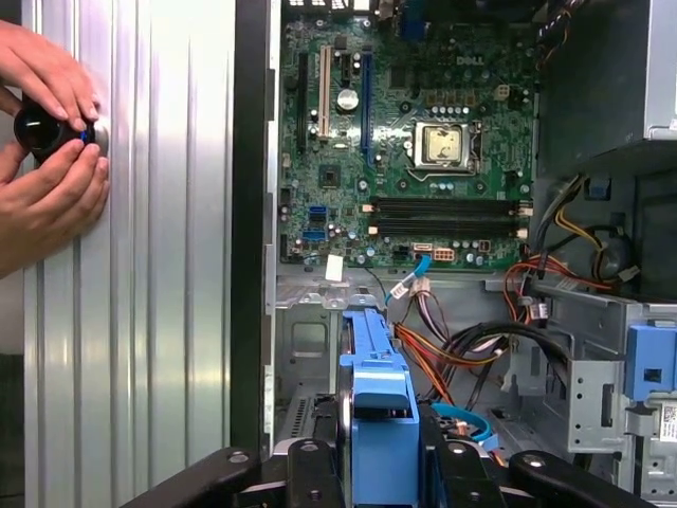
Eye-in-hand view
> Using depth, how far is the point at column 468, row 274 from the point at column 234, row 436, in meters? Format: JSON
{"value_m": 0.268}
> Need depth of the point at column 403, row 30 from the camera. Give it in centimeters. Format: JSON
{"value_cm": 39.3}
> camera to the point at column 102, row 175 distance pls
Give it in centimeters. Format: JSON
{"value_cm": 41.2}
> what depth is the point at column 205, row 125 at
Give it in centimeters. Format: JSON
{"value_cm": 42.4}
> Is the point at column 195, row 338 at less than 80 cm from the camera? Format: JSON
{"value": true}
